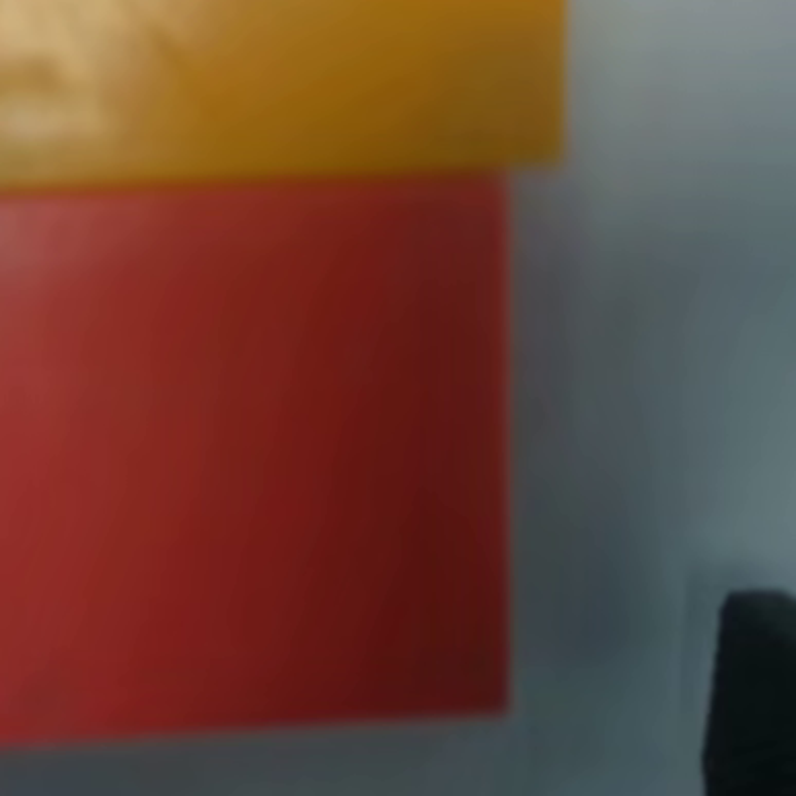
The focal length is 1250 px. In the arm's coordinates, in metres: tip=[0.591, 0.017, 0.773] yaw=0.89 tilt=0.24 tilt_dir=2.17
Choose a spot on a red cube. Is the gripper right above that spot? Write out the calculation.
Red cube: pixel (212, 465)
Where the gripper would land: (293, 635)
Gap right in the picture ≈ -0.010 m
Gap up in the picture ≈ 0.027 m
Picture right, in the arm's axes = (cos(yaw), sin(yaw)) = (cos(0.89), sin(0.89)) = (0.629, 0.777)
Picture up, in the arm's axes = (-sin(yaw), cos(yaw)) = (-0.777, 0.629)
Move = gap right × picture right + gap up × picture up = -0.010 × (0.629, 0.777) + 0.027 × (-0.777, 0.629) = (-0.027, 0.009) m
Target = tip + move = (0.591, 0.017) + (-0.027, 0.009) = (0.564, 0.026) m
Length of the move = √((-0.027)² + 0.009²) = 0.028 m
Lined up (within 0.02 m)? 0.028 ≥ 0.02, so no
